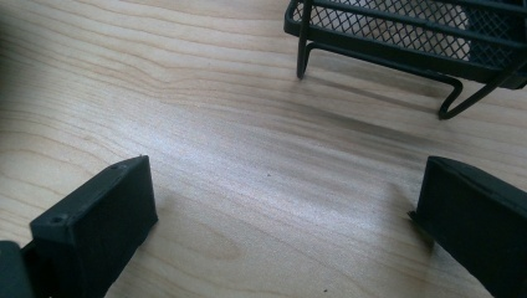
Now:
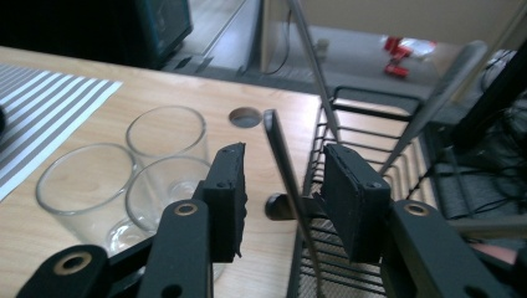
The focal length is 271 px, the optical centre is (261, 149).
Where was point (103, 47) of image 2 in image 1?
out of view
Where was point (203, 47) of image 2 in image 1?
out of view
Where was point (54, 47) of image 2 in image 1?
out of view
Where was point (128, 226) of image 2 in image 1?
out of view
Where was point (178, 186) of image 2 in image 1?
out of view
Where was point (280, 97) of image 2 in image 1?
out of view
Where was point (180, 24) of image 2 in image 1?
out of view
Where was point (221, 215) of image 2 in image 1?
on the gripper
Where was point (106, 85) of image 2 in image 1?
out of view
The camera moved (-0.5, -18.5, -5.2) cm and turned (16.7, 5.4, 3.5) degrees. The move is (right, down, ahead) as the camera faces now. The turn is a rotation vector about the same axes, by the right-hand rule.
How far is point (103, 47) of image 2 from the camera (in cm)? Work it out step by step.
In image 1: out of view, so can't triangulate
Depth by eye: about 136.6 cm
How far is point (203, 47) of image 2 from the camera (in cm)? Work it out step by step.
In image 1: out of view, so can't triangulate
Depth by eye: about 192.1 cm
